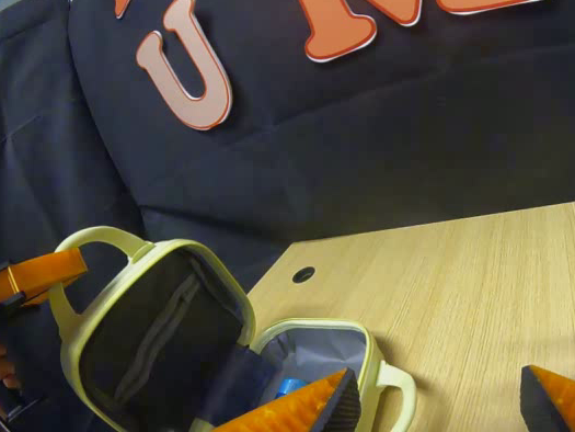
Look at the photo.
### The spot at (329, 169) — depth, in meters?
About 0.65 m.

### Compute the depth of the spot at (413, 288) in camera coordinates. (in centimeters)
51 cm or so.

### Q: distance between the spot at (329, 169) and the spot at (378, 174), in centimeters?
Roughly 10 cm in a straight line.

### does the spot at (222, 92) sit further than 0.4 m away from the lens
Yep.

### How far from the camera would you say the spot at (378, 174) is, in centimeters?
The depth is 60 cm.

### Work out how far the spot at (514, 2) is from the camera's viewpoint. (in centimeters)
Roughly 30 cm.

